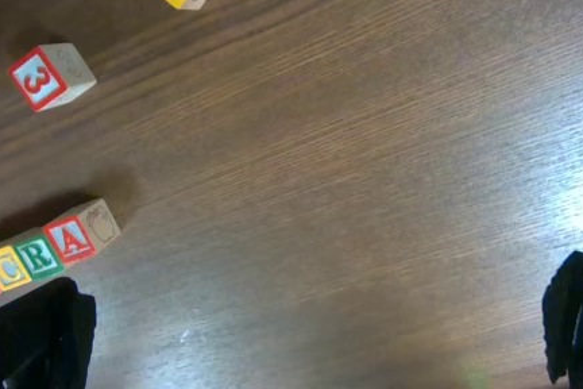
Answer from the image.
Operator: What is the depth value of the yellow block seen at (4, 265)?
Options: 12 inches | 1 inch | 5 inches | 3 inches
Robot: 12 inches
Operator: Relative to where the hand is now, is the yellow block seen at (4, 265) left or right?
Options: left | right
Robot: left
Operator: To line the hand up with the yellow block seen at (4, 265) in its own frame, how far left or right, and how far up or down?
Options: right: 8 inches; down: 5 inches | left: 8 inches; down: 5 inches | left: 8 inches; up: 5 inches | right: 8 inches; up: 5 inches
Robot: left: 8 inches; down: 5 inches
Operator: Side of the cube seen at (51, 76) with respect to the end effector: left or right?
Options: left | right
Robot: left
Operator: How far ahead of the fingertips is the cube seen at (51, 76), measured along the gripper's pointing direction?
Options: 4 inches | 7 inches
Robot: 7 inches
